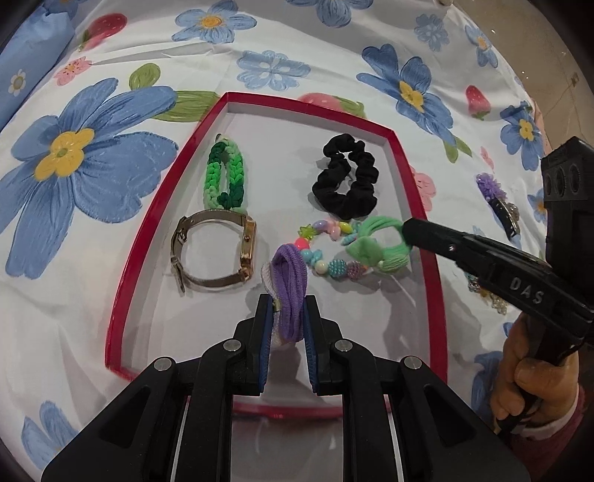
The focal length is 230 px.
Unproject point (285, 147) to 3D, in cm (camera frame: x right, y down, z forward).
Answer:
(-0.1, -9.9, 21.9)

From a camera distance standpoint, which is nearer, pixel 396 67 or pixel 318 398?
pixel 318 398

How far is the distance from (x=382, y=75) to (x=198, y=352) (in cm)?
53.2

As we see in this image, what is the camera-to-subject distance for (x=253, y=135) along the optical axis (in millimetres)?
219

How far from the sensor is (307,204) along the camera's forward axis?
190 millimetres

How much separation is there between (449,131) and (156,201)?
56.4 cm

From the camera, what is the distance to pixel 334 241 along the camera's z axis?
0.581ft

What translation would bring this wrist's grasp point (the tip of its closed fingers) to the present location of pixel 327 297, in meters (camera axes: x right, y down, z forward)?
(0.029, 0.002, 0.023)

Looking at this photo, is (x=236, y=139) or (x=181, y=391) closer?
(x=181, y=391)

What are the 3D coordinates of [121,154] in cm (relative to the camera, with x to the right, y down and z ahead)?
(-15.2, -8.3, 15.9)

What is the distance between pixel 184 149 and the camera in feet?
0.535

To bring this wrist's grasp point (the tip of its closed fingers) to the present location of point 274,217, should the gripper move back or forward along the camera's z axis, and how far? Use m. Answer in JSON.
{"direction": "forward", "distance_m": 0.047}

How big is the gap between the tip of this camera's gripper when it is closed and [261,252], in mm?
45

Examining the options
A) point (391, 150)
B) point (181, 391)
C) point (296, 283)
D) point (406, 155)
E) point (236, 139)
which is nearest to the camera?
point (181, 391)

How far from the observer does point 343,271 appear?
15.8 cm

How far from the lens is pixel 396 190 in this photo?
0.220 metres

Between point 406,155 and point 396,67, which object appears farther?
point 396,67

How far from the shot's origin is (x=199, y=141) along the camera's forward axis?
7.25 inches

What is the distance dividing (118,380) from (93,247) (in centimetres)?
9.3

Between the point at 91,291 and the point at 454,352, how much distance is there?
0.291 metres

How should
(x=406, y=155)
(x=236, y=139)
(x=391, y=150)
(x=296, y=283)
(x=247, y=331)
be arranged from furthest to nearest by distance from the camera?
(x=406, y=155) → (x=391, y=150) → (x=236, y=139) → (x=296, y=283) → (x=247, y=331)

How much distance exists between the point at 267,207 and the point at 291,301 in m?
0.088

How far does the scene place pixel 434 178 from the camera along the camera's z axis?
0.262 metres

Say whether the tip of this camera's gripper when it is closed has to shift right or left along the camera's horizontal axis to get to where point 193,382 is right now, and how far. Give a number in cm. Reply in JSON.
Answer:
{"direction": "left", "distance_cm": 3.2}

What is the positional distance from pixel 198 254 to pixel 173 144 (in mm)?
115

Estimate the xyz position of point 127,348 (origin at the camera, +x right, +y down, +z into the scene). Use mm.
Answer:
(-95, 63, 103)

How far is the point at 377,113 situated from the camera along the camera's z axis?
28.4 cm
